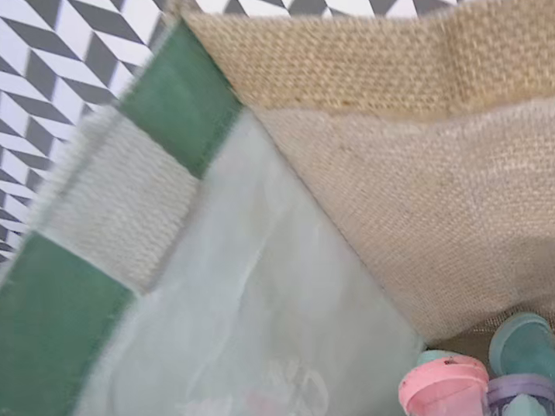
Prompt: Give me the depth of pixel (321, 108). In centimetres, please.
Response: ~17.6 cm.

Prompt: Let me know the depth of pixel (10, 145). In centimetres, please.
Response: ~48.1 cm.

Prompt: What depth does the camera see pixel (36, 102) at? In centimetres, please.
Response: ~43.4 cm.

Prompt: how far away is pixel (10, 145) from pixel (204, 377)
In centimetres, please.
Response: ~36.5 cm.

